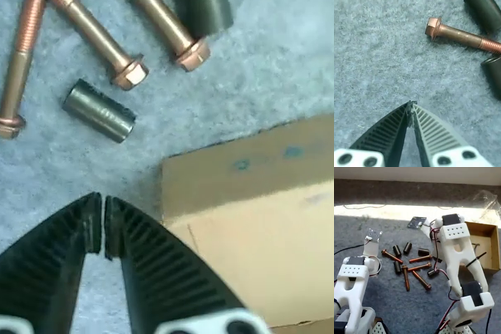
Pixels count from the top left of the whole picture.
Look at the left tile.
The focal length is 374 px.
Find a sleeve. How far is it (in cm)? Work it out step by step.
Position in the image: (100, 111)
Edges: (69, 91), (131, 131)
Apparent span = √((131 − 69)² + (131 − 91)²) = 74 px
Real span ≈ 3.5 cm
Distance from the camera = focal length × real span ÷ apparent span = 374 × 3.5 ÷ 74 = 17.7 cm
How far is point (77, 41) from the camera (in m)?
0.175
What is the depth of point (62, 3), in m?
0.162
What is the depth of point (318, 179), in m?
0.143
